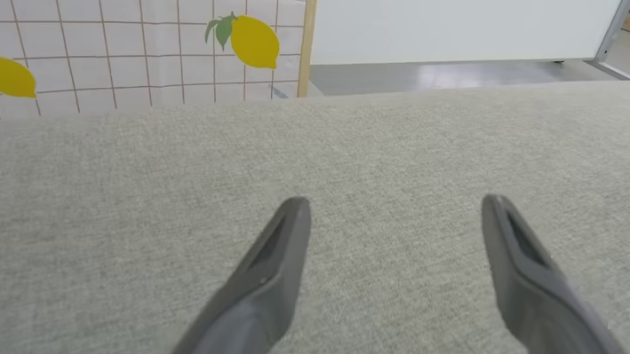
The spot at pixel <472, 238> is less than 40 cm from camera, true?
yes
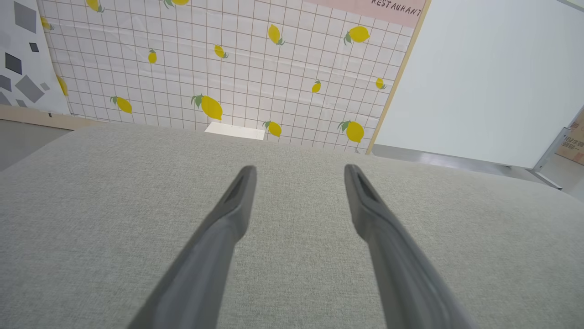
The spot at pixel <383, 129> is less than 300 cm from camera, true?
yes
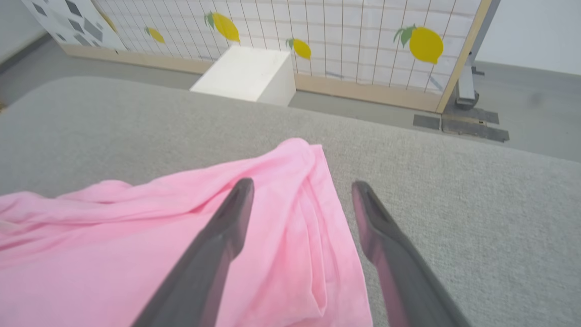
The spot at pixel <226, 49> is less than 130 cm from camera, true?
yes
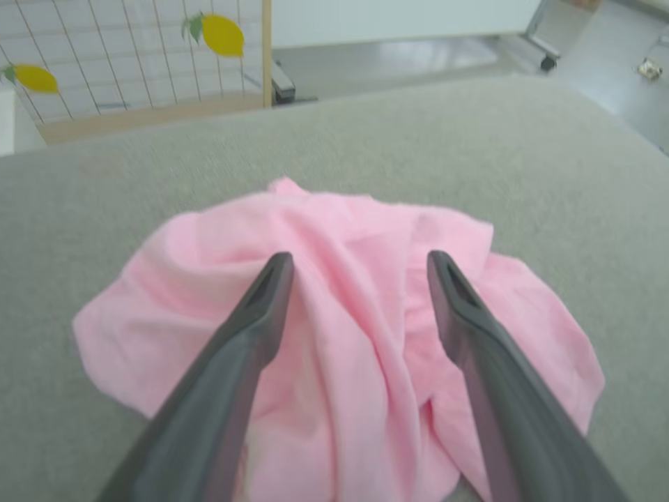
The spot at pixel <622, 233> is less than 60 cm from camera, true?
yes
